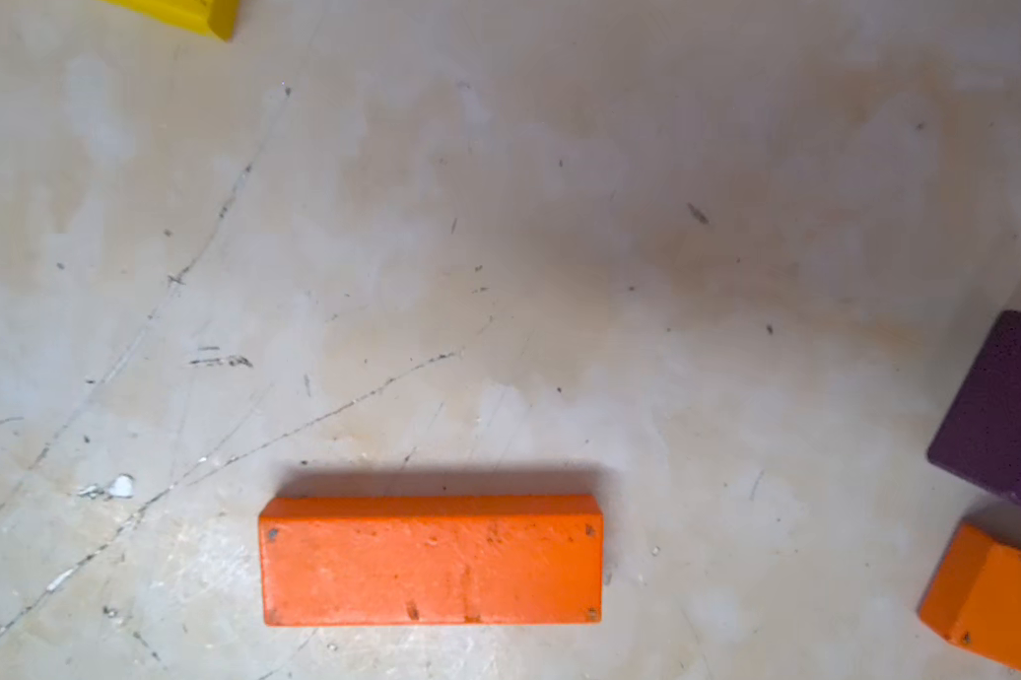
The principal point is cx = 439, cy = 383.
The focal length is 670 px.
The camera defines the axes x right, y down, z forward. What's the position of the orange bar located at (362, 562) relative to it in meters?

(-0.023, 0.045, 0.175)

